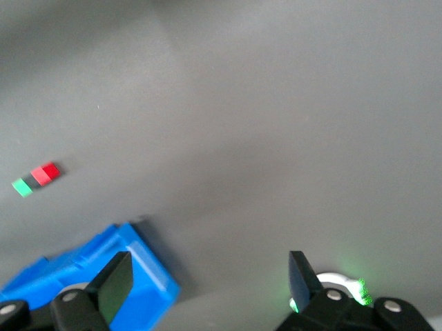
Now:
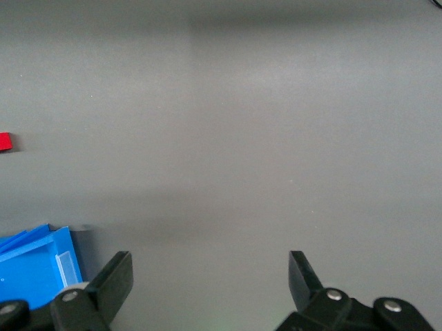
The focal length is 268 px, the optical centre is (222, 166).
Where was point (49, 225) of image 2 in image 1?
[114, 224]
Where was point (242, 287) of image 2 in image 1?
[291, 227]
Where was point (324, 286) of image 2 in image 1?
[372, 206]
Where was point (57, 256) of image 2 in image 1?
[127, 246]
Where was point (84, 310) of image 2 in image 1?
on the gripper
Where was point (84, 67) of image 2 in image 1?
[81, 83]
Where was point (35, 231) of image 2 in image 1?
[104, 232]
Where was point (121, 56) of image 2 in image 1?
[106, 60]
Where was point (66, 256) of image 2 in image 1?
[137, 245]
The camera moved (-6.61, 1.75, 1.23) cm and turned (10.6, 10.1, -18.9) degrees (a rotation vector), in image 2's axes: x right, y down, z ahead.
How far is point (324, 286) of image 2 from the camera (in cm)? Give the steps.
Same point in image 1: (372, 206)
Lens distortion: small
Without the rotation = (372, 206) rotated by (-10.6, -10.1, 18.9) degrees = (294, 292)
Parallax in x = 294 - 324 = -30 px
Pixels from centre = 294 - 222 = 72 px
Depth = (focal length · move right - pixels from centre · move ahead) / parallax = (268 · (-6.61) - 72 · 1.23) / (-30) = (-1771.48 - 88.56) / (-30) = -1860.04 / (-30) = 62.0 cm
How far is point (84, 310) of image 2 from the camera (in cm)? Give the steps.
Same point in image 1: it moves with the camera, so can't triangulate
Depth by eye ≈ 9.4 cm
